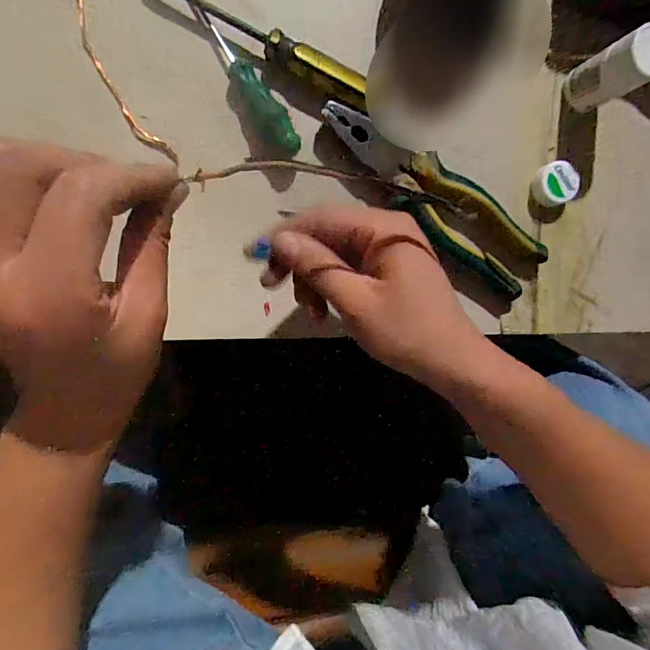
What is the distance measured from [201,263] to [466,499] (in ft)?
0.98

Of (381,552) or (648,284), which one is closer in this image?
(648,284)

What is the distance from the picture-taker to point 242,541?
2.012ft

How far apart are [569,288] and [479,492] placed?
0.19m

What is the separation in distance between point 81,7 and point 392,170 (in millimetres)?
227

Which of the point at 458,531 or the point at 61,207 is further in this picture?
the point at 458,531

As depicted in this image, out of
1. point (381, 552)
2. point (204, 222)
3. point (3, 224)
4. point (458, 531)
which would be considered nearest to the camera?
point (3, 224)

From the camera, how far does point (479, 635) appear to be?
323 millimetres

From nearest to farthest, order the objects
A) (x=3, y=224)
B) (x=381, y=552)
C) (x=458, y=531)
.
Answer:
1. (x=3, y=224)
2. (x=458, y=531)
3. (x=381, y=552)

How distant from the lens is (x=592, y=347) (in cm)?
43.4

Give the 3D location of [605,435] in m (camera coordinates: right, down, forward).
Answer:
(0.160, 0.063, 0.245)

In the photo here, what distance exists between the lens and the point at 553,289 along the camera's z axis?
34.6 centimetres

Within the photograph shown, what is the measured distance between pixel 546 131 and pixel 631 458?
0.795ft

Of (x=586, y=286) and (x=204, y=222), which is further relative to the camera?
(x=586, y=286)

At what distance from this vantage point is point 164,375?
2.014 ft

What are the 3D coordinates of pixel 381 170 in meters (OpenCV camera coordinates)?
(0.039, -0.107, 0.298)

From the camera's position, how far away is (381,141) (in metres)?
0.30

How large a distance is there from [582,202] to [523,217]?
51 mm

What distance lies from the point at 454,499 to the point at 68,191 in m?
0.38

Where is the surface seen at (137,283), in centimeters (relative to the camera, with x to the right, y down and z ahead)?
(-7.8, -1.7, 17.9)

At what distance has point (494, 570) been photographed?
349 millimetres

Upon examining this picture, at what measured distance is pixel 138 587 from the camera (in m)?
0.32

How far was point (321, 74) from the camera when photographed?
29.0 cm
